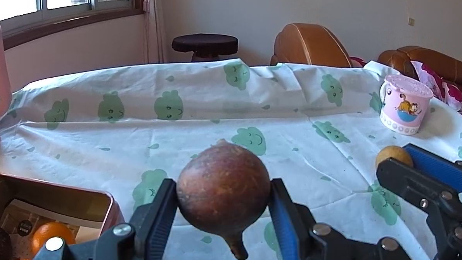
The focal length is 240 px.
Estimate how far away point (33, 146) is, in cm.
25.8
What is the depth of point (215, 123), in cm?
34.0
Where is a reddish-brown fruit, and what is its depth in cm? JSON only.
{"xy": [223, 187], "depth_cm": 9.6}
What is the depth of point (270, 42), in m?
2.33
